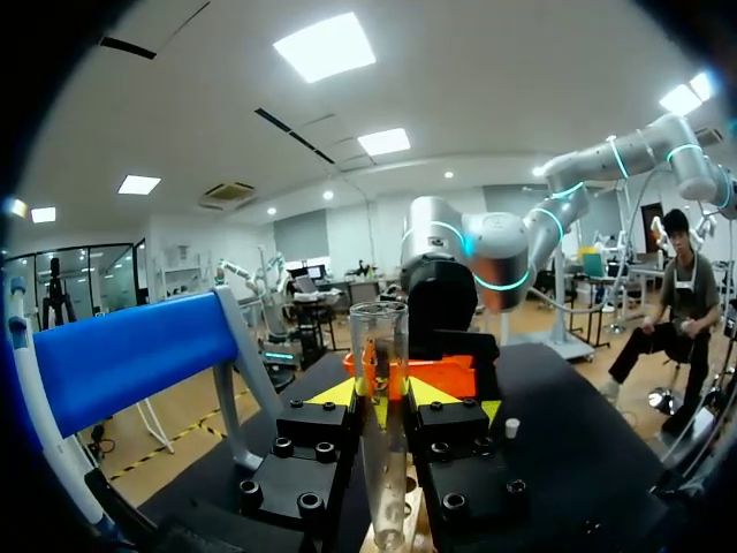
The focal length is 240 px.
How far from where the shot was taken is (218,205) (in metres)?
3.74

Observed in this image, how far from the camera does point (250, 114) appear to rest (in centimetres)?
164.4

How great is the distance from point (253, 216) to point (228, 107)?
378.9cm

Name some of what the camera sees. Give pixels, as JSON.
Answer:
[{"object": "glass", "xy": [381, 346]}]

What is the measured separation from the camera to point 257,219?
5.21 metres

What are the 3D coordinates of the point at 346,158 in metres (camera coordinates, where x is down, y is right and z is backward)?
(-1.899, -0.500, -3.196)

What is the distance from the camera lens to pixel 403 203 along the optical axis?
5070mm

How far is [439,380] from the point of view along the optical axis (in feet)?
1.39

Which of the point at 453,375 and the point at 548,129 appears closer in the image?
the point at 453,375

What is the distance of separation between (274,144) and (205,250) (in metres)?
2.97

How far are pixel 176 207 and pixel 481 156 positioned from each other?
5320mm

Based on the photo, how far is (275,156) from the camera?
265.0 centimetres

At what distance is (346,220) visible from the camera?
17.937 feet

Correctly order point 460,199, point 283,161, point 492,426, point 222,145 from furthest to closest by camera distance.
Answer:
point 460,199 → point 283,161 → point 222,145 → point 492,426

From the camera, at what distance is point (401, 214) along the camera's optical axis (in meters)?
5.12

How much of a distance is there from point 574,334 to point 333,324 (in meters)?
3.90

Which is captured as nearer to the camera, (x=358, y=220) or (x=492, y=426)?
(x=492, y=426)

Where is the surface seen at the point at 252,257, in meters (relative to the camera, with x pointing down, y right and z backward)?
(-0.745, -3.079, -5.317)
